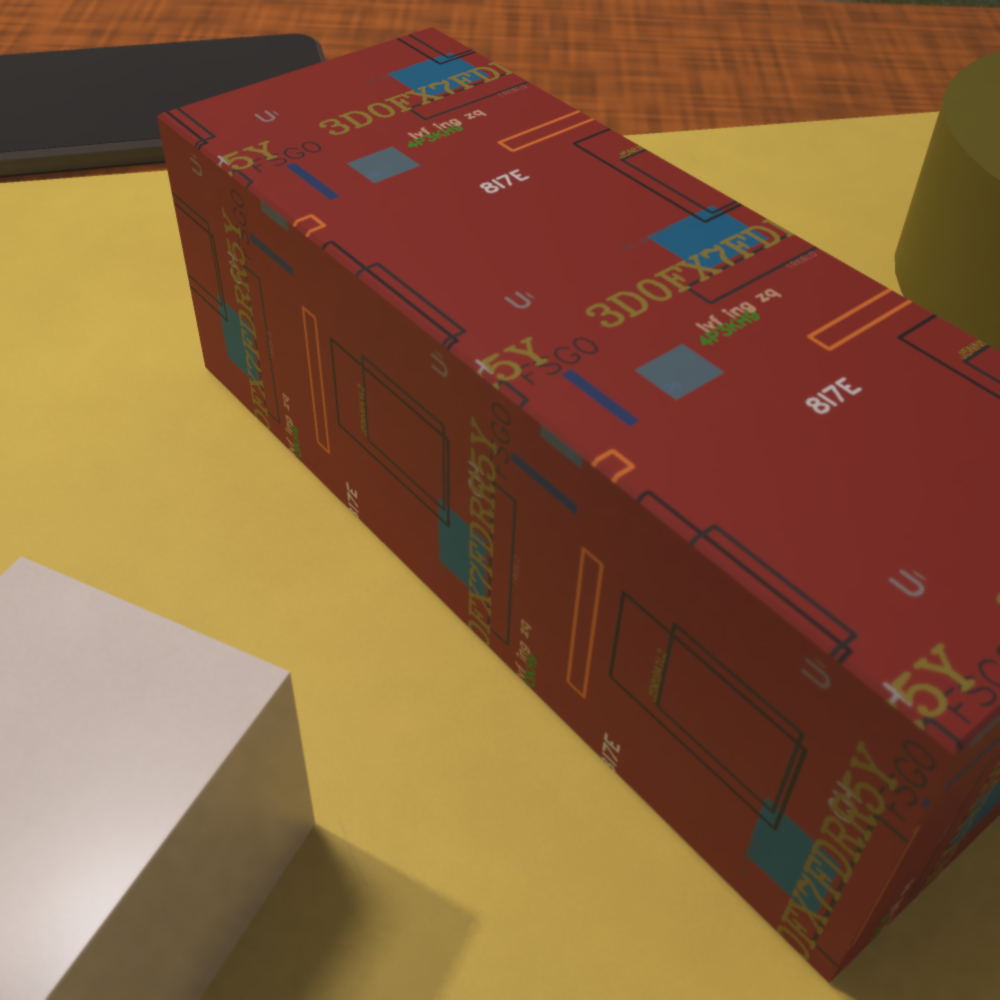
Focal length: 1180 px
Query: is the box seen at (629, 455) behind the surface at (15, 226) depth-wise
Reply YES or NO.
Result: NO.
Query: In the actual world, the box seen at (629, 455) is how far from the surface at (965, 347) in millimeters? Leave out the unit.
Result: 66
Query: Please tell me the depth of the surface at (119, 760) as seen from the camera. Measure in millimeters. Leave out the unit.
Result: 167
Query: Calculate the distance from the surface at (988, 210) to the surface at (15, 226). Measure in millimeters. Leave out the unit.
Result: 266
